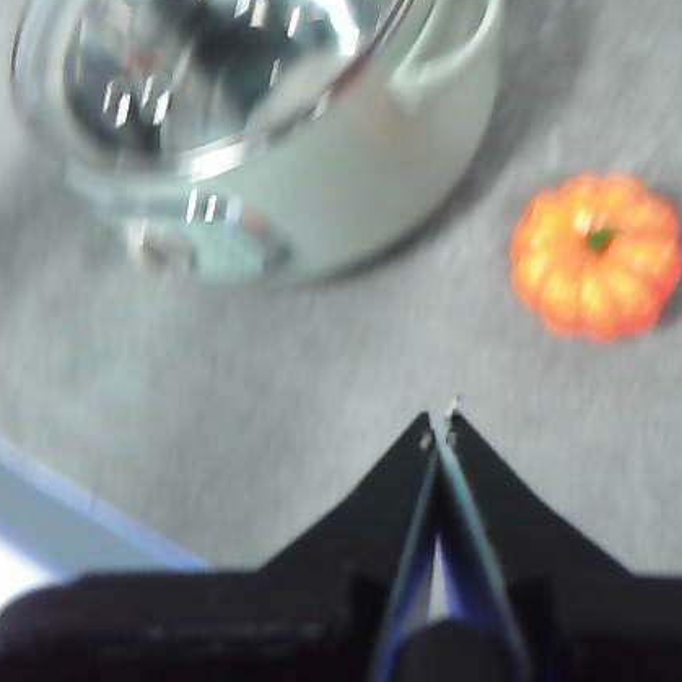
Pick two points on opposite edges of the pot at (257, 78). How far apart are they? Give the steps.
Physical size: about 25.8 cm
Edge pixels: (15, 90), (495, 90)
Size in the image = 495 - 15 = 480 px
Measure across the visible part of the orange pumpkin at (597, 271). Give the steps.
Physical size: about 7.9 cm
Edge pixels: (597, 176), (597, 339)
Size in the image = 339 - 176 = 163 px
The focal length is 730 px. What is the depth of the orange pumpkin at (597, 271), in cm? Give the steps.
Depth = focal length * physical size / size in the image = 730 * 7.9 / 163 = 35.4 cm
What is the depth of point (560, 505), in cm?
35.2
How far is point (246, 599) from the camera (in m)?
0.055
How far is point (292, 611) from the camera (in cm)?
5.4
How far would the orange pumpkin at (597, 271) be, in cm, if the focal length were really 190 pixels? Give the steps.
Depth = focal length * physical size / size in the image = 190 * 7.9 / 163 = 9.2 cm
